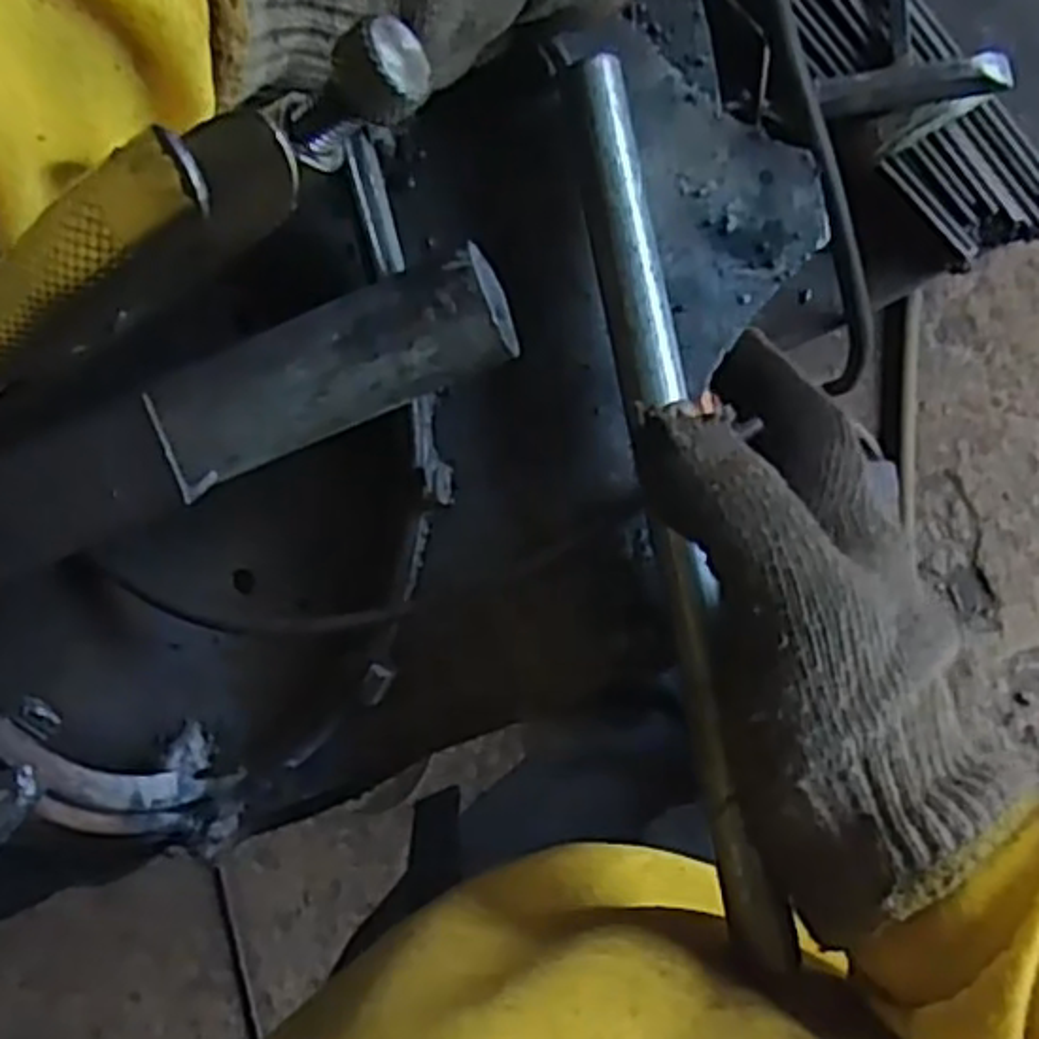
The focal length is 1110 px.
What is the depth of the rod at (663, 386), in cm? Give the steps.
Edges: (587, 58), (774, 975)
Actual size ~ 25.0 cm
Size in the image = sqrt((774 - 587)**2 + (975 - 58)**2) = 936 px
Distance = focal length * actual size / size in the image = 1110 * 25.0 / 936 = 29.6 cm
